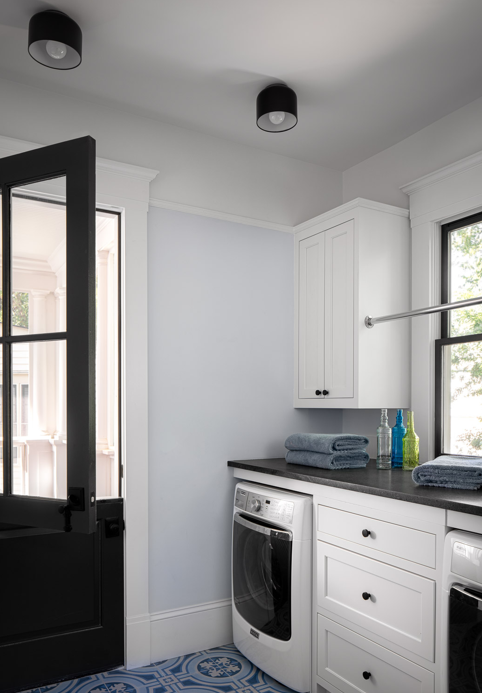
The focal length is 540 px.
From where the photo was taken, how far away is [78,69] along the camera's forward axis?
2.37 metres

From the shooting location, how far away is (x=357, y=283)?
2710 millimetres

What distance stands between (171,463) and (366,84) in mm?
2014

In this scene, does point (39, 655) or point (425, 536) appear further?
point (39, 655)

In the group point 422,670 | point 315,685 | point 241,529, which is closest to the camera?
point 422,670

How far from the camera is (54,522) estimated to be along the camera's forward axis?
5.84ft

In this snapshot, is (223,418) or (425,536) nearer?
(425,536)

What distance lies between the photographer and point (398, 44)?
85.5 inches

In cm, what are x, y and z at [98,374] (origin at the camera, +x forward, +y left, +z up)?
(415, 109, -21)

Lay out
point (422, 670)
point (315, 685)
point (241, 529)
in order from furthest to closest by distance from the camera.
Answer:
point (241, 529) > point (315, 685) > point (422, 670)

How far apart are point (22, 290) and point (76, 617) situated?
1519 mm

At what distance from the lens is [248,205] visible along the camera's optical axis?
307 centimetres

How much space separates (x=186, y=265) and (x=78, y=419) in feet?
4.18

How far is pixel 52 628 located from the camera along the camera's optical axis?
2397 millimetres

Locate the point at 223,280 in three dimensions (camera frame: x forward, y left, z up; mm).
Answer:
(2940, 97, 356)

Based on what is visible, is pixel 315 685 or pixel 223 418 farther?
pixel 223 418

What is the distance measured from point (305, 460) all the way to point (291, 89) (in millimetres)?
1742

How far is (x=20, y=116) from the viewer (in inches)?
96.5

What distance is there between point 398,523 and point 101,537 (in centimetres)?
140

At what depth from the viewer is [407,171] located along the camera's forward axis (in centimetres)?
294

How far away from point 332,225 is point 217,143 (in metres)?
0.79

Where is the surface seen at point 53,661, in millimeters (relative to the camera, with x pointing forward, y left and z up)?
(2375, 826, -1388)

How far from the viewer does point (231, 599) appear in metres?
2.79
